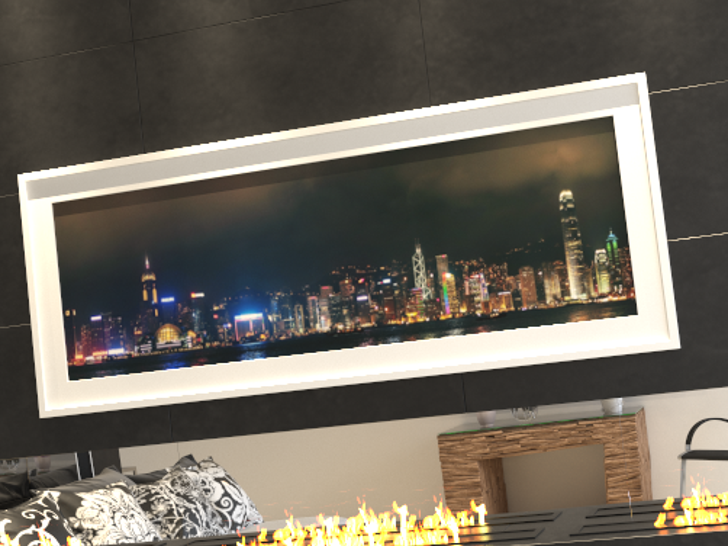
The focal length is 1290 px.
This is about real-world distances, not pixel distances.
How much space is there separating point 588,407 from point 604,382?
1.30ft

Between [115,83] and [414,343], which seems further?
[115,83]

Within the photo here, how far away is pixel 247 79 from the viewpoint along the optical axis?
409cm

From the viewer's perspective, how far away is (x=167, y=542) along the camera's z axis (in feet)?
14.9

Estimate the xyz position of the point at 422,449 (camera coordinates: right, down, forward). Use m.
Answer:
(0.20, 0.58, 4.27)

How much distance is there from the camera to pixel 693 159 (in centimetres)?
367

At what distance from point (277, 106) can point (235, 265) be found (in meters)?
0.52

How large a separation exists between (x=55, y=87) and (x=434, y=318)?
150 cm

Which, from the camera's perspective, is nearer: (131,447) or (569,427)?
(569,427)

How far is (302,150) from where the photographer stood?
4.02 m

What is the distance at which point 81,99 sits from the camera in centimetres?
427

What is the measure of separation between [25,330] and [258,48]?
121 centimetres

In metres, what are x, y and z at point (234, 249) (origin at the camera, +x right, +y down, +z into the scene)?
(-0.41, -0.08, 4.08)

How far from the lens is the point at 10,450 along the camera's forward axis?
431cm

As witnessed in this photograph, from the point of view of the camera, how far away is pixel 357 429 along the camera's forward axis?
14.2ft

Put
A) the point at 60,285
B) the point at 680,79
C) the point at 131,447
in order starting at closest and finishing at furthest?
the point at 680,79, the point at 60,285, the point at 131,447

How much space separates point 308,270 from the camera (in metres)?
4.00

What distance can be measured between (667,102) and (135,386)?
6.19 ft

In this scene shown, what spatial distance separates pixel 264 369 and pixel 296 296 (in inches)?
9.8

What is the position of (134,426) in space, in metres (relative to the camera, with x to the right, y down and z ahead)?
(-0.74, 0.49, 4.18)

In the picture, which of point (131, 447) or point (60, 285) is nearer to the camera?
point (60, 285)

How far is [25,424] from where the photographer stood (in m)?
4.30

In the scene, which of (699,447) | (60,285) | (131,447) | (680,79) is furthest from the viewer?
(131,447)
